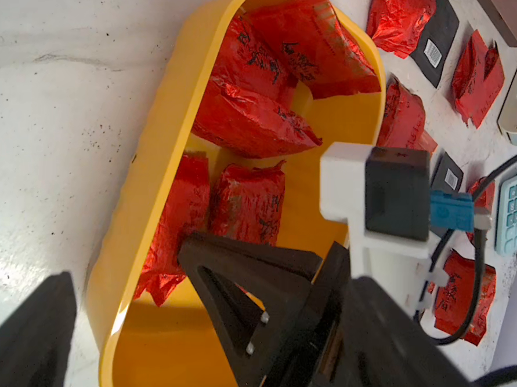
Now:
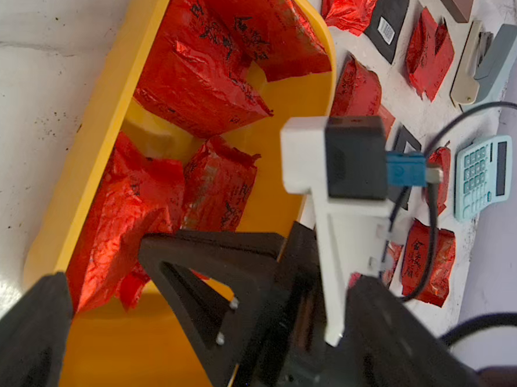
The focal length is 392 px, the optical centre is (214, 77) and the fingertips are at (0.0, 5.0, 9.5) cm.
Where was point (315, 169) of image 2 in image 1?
[353, 201]
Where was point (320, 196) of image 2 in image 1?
[356, 228]
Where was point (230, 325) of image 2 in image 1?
[260, 338]
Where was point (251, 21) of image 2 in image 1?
[299, 46]
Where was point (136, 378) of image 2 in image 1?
out of view
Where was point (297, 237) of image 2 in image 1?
[335, 261]
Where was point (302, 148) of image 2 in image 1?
[341, 177]
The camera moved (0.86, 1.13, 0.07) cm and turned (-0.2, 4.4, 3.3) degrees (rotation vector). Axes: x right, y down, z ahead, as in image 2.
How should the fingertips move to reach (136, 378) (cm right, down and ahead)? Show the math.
Match in image 1: out of view, so can't triangulate
Estimated depth ~ 22.5 cm
Right of the camera ~ -4.5 cm
Down from the camera ~ 16.3 cm
From the fingertips = (right, down, depth) - fingertips = (-4.5, 16.3, 22.5) - (0.0, 5.0, 9.5) = (-4.5, 11.3, 13.0) cm
Between the fingers? no
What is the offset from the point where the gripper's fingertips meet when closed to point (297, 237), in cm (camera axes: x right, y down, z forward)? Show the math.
Match in image 1: (335, 261)
Lens distortion: small, but non-square pixels can throw off triangulation
Estimated depth ~ 22.6 cm
Right of the camera ~ 4.9 cm
Down from the camera ~ 8.7 cm
From the fingertips = (right, down, depth) - fingertips = (4.9, 8.7, 22.6) - (0.0, 5.0, 9.5) = (4.9, 3.7, 13.1) cm
Between the fingers? no
